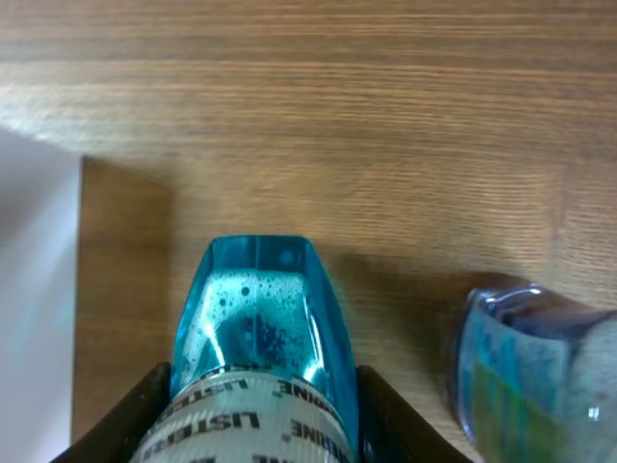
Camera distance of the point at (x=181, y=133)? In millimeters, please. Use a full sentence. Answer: The estimated depth of the point at (x=181, y=133) from the camera is 215 mm.
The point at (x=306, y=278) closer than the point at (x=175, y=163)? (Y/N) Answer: Y
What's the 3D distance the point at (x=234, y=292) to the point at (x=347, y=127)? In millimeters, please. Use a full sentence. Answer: The 3D distance between the point at (x=234, y=292) and the point at (x=347, y=127) comes to 153 mm.
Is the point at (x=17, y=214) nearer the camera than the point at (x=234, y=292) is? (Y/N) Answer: N
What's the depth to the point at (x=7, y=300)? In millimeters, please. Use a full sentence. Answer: The point at (x=7, y=300) has a depth from the camera of 163 mm.
